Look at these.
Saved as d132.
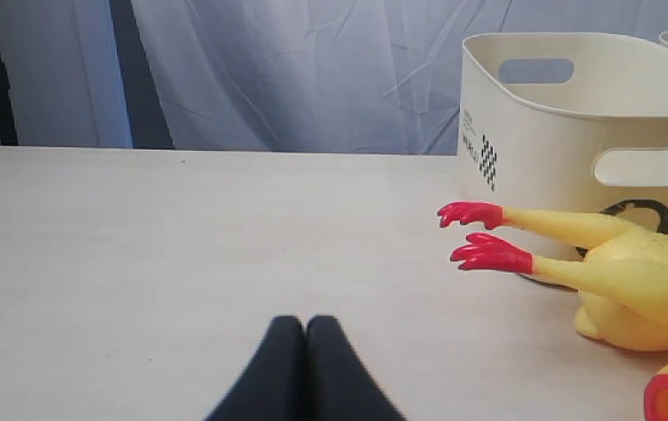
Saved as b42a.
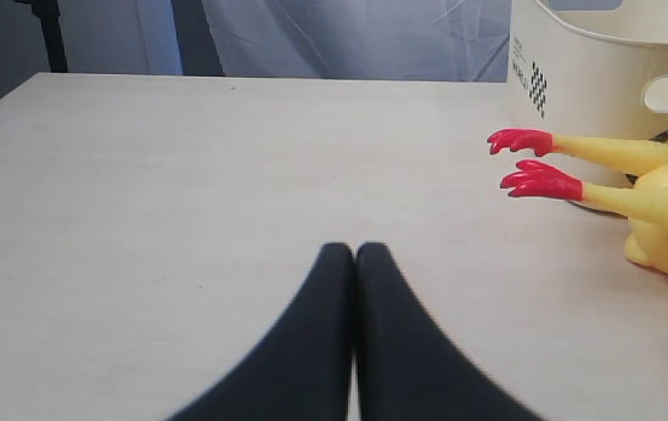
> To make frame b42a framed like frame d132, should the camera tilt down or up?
Up
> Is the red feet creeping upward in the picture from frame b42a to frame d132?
No
